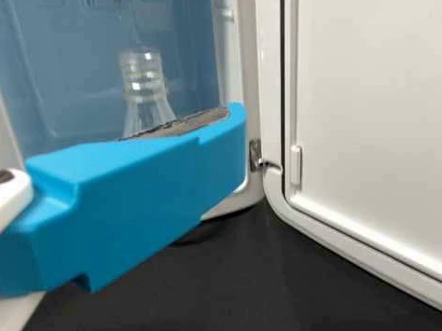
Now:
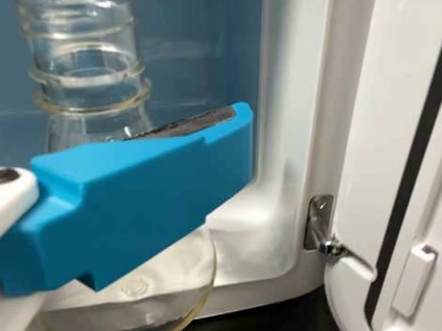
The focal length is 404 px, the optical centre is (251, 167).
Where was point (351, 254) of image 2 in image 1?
[271, 165]
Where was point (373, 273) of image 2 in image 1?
[281, 170]
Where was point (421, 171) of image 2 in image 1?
[286, 111]
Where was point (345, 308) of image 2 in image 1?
[274, 196]
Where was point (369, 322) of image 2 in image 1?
[285, 197]
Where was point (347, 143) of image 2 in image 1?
[259, 108]
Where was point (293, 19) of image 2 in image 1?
[228, 55]
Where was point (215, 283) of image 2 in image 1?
hidden
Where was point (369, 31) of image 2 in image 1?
[257, 56]
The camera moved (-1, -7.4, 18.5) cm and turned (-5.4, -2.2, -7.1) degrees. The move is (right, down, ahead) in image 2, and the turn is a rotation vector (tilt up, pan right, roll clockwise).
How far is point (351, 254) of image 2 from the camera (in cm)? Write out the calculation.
In image 1: (271, 165)
Lens distortion: small
With the camera's turn undone = (271, 165) rotated by (5.4, 2.2, 7.1) degrees = (289, 130)
Parallax in y = 130 - 254 = -124 px
Pixels from centre = 130 - 167 = -37 px
Depth = (focal length * move down - pixels from centre * move ahead) / parallax = (404 * (-7.4) - (-37) * 18.5) / (-124) = (-2989.6 - (-684.5)) / (-124) = -2305.1 / (-124) = 18.6 cm
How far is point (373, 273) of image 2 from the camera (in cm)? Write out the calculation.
In image 1: (281, 170)
Lens distortion: small
With the camera's turn undone = (281, 170) rotated by (5.4, 2.2, 7.1) degrees = (299, 137)
Parallax in y = 137 - 273 = -136 px
Pixels from centre = 137 - 167 = -30 px
Depth = (focal length * move down - pixels from centre * move ahead) / parallax = (404 * (-7.4) - (-30) * 18.5) / (-136) = (-2989.6 - (-555)) / (-136) = -2434.6 / (-136) = 17.9 cm
